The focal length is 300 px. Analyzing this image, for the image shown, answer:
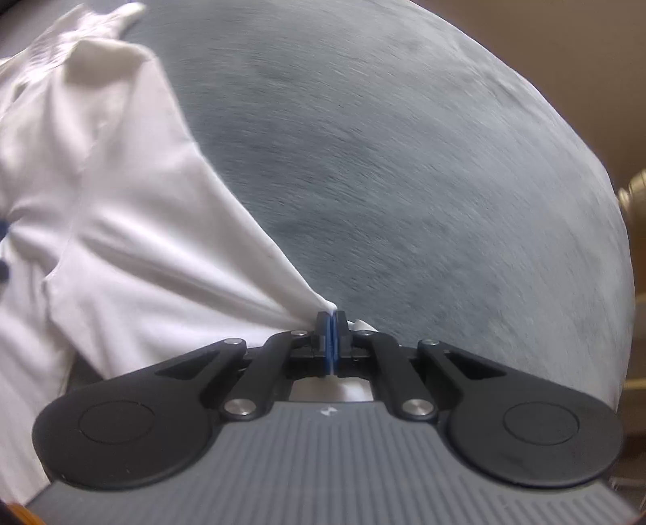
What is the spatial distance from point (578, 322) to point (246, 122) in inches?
11.66

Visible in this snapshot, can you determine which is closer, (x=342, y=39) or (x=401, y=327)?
(x=401, y=327)

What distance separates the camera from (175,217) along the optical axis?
0.450ft

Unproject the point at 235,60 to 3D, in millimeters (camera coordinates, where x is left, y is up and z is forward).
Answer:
(72, 150, 188)

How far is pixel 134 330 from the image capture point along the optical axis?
120 millimetres

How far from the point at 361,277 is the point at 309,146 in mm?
84

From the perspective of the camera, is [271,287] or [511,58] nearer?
[271,287]

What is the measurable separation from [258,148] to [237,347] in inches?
4.80

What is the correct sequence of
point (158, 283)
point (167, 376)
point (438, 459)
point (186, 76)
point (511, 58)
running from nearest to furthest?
point (438, 459) < point (167, 376) < point (158, 283) < point (186, 76) < point (511, 58)

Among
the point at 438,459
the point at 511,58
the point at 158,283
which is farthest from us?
the point at 511,58

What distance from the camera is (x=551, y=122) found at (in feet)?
0.866

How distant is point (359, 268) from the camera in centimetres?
15.6

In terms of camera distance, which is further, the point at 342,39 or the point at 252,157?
the point at 342,39

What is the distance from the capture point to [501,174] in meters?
0.205

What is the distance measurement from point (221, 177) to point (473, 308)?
0.529ft

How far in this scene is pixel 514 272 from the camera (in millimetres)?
180

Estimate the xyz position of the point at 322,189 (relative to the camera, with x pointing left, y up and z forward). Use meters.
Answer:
(0.004, 0.038, 0.166)

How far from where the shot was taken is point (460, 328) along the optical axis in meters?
0.159

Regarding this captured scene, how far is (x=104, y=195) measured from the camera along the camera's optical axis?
0.433 ft

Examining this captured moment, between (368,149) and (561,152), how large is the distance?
250 millimetres

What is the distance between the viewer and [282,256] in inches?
5.42

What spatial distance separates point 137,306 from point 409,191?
0.544 feet

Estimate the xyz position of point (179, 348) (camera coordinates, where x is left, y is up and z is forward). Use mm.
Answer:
(68, -42, 120)
